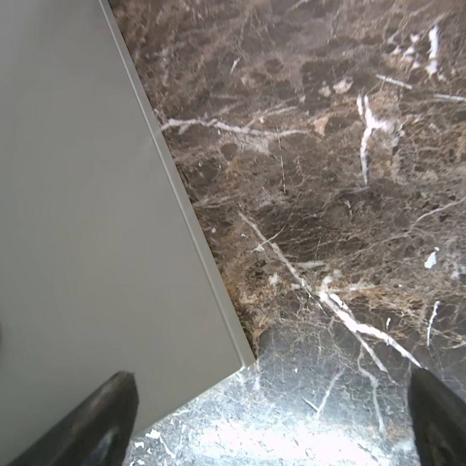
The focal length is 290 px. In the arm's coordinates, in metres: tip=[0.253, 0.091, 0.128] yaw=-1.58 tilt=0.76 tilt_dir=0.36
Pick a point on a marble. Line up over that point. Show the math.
Marble: pixel (432, 181)
Spot straight below the gripper: (323, 336)
Offset right in the picture ~ 0.083 m
Offset up in the picture ~ 0.102 m
Picture right, in the arm's axes = (cos(yaw), sin(yaw)) = (cos(-1.58), sin(-1.58)) = (-0.009, -1.000)
Picture up, in the arm's axes = (-sin(yaw), cos(yaw)) = (1.000, -0.009)
Move = offset right * picture right + offset up * picture up = 0.083 * (-0.009, -1.000) + 0.102 * (1.000, -0.009) = (0.101, -0.084) m
Target = tip + move = (0.253, 0.091) + (0.101, -0.084) = (0.354, 0.007) m
Distance to move = sqrt(0.101**2 + (-0.084)**2) = 0.131 m
Lined up before the move (within 0.02 m)? 0.131 >= 0.02, so no
